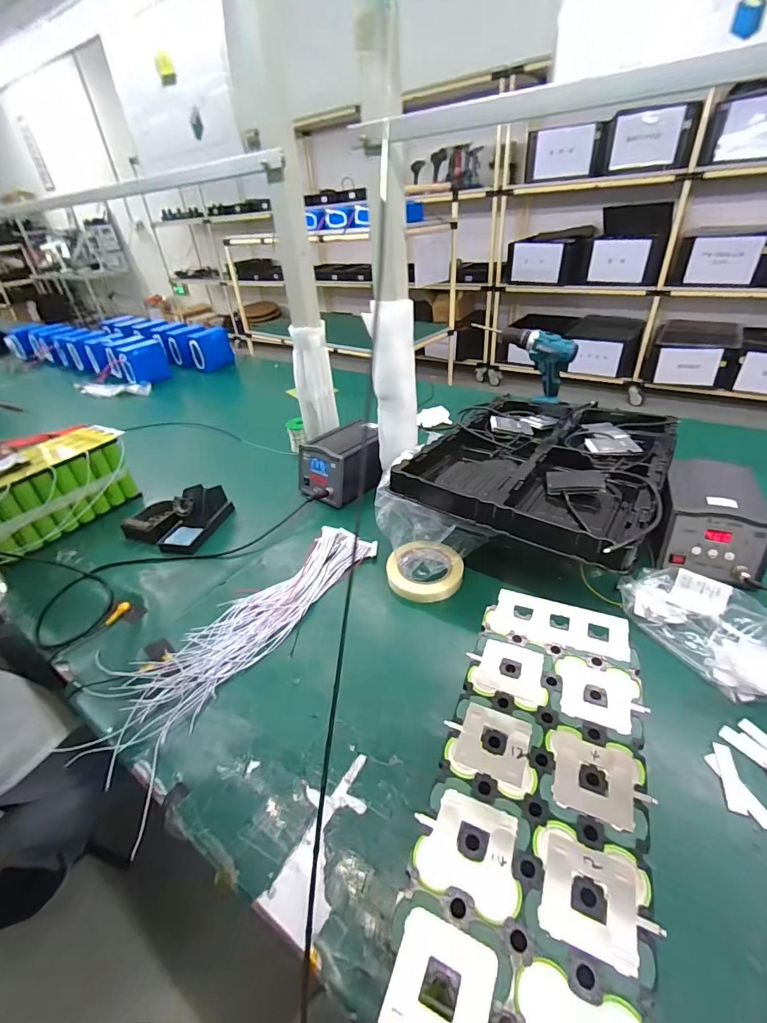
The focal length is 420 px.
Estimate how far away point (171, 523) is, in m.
0.80
